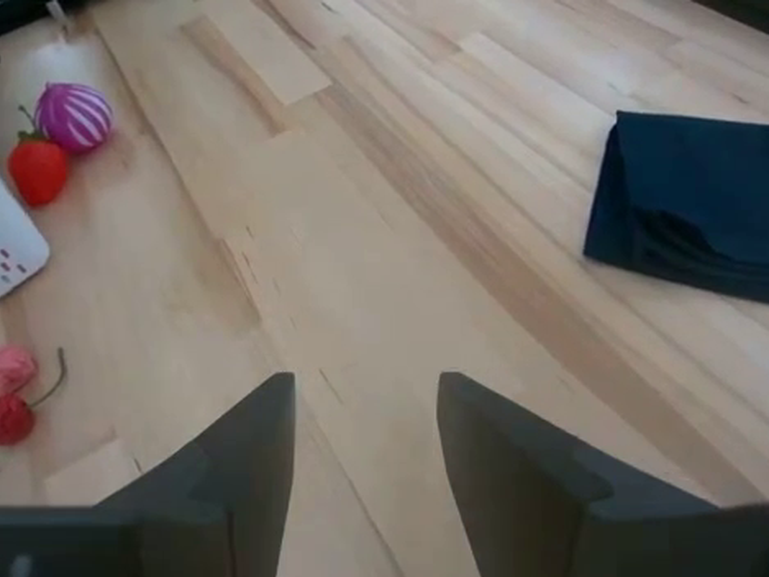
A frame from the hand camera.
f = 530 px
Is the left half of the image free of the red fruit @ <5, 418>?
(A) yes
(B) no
B
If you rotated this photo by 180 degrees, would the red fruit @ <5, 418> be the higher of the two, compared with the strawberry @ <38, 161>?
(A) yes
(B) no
A
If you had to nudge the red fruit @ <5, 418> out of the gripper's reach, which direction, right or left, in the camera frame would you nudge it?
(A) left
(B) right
A
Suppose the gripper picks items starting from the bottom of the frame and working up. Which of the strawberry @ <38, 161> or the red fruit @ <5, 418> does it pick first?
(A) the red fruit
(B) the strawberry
A
